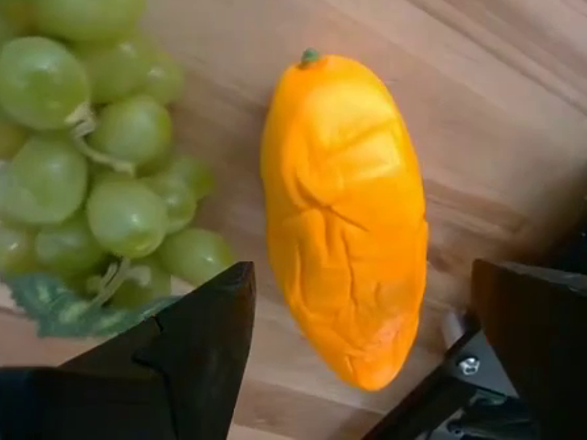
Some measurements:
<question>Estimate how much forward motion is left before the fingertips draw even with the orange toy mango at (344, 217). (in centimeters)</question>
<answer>0.8 cm</answer>
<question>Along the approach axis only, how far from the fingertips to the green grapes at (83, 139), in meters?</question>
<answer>0.005 m</answer>
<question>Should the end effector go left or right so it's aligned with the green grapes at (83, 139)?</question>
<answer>left</answer>
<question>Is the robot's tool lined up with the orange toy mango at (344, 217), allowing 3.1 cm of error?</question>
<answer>yep</answer>
